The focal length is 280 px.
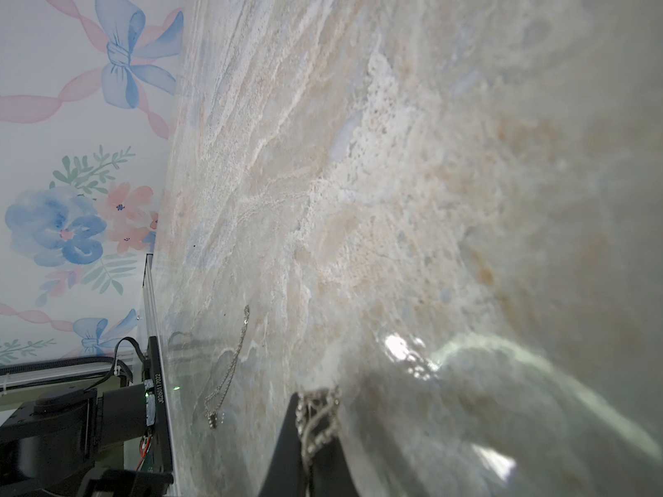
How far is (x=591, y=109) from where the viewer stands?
5.7 cm

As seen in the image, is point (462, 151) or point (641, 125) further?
point (462, 151)

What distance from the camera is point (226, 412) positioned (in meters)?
0.190

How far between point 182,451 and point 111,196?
0.441 meters

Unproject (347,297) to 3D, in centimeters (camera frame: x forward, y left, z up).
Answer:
(10.4, -0.5, -1.7)

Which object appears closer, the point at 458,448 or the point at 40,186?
the point at 458,448

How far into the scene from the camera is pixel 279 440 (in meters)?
0.071

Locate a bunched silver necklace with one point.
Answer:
(312, 420)

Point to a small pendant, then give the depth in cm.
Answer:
(229, 374), 18.9 cm

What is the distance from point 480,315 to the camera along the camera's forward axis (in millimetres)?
70

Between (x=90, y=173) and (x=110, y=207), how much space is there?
0.214ft

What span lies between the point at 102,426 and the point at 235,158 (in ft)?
1.152

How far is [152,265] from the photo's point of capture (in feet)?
1.627

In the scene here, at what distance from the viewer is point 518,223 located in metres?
0.065

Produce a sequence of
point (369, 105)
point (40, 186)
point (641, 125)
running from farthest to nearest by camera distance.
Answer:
point (40, 186)
point (369, 105)
point (641, 125)

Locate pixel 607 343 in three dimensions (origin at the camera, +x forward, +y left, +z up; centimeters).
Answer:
(5.4, -4.9, -1.6)

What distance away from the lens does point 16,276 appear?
1.526 ft

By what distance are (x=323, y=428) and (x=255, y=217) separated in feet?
0.400

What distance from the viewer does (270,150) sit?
157 mm
